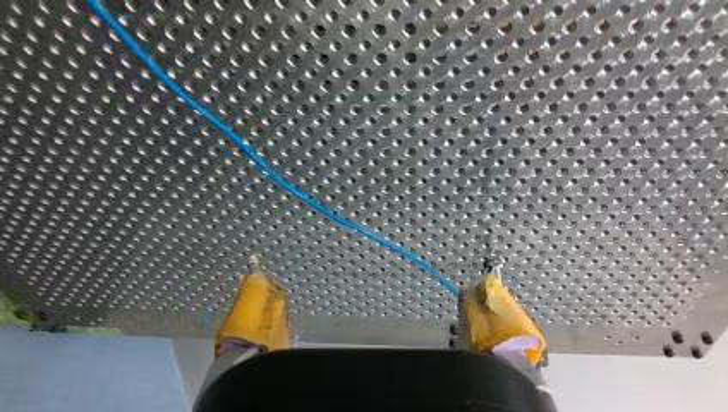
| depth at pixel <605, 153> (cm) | 40 |
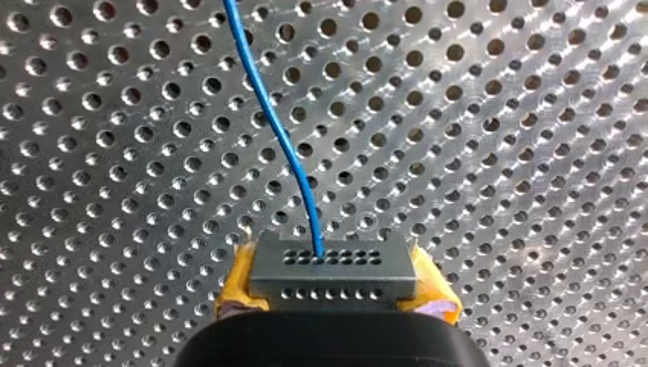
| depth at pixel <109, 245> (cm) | 27 |
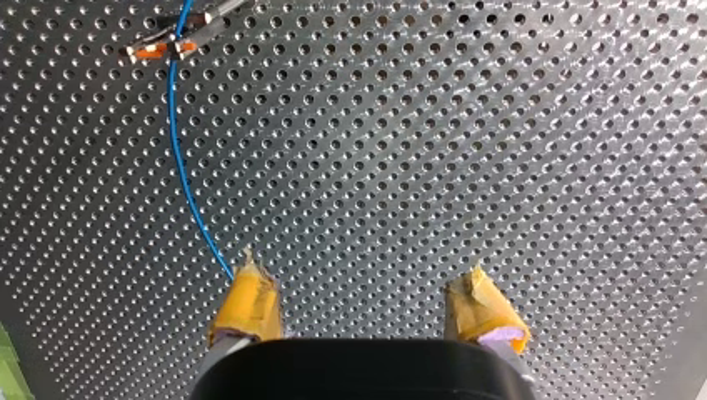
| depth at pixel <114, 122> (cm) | 44 |
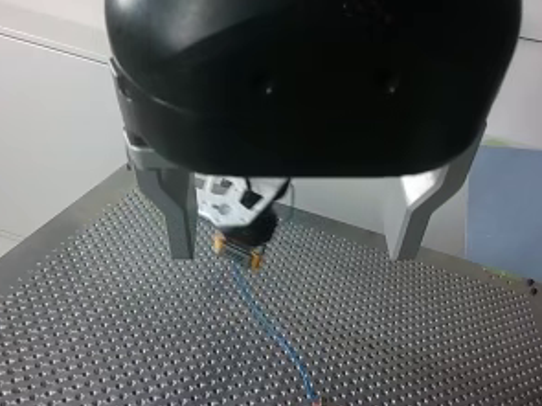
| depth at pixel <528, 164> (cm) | 137 |
